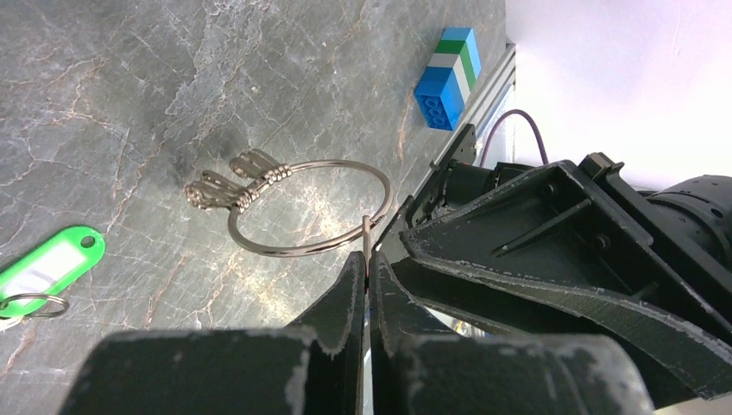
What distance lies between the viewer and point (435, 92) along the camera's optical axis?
15.61 inches

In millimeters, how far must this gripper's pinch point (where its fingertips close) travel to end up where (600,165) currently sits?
107

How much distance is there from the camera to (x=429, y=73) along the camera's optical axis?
410 millimetres

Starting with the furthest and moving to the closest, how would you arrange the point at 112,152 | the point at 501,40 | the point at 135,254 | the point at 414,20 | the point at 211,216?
1. the point at 501,40
2. the point at 414,20
3. the point at 211,216
4. the point at 135,254
5. the point at 112,152

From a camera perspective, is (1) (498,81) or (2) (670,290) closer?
(2) (670,290)

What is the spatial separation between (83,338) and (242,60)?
17.7 centimetres

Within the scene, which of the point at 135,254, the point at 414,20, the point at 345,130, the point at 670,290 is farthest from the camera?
the point at 414,20

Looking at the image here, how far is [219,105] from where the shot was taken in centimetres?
22.3

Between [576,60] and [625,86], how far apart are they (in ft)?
0.286

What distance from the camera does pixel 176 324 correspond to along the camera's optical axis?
238 mm

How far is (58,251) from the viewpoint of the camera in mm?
172

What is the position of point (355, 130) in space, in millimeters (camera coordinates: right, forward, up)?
(-15, 338, 71)

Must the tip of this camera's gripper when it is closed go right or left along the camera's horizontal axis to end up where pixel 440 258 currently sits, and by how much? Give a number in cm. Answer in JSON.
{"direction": "right", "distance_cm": 2.8}

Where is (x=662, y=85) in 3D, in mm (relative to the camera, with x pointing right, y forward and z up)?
(448, 570, 190)

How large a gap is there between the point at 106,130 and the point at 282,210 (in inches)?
5.19

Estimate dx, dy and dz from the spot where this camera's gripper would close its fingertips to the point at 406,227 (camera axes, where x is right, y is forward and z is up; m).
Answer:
(0.045, 0.317, -0.005)

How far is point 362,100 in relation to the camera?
1.100 ft

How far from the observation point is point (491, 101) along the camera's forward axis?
0.621m

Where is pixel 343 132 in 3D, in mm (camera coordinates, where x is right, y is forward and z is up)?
(-25, 325, 66)

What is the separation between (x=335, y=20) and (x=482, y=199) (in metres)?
0.200

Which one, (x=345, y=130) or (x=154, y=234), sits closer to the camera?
(x=154, y=234)

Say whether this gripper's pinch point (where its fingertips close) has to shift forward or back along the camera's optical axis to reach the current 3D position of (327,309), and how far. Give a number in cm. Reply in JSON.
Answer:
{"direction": "back", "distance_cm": 6.2}

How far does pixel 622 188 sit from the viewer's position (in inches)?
6.31

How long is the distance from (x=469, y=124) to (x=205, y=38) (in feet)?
1.399

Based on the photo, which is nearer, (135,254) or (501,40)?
(135,254)

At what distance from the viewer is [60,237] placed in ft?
0.564

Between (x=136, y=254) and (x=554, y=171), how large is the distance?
0.219 metres
